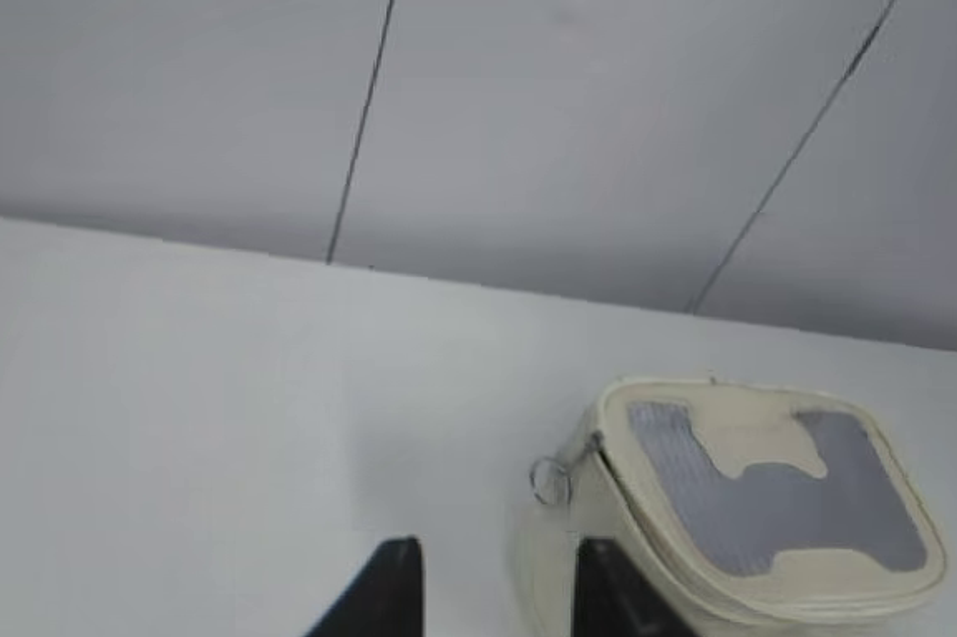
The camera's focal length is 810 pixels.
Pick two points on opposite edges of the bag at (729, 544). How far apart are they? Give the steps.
Real span ≈ 23.6 cm
Edges: (516, 544), (941, 544)
Span in the image = 941 - 516 = 425 px
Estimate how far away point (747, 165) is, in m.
0.726
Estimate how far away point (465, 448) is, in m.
0.566
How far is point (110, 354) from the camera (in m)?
0.534
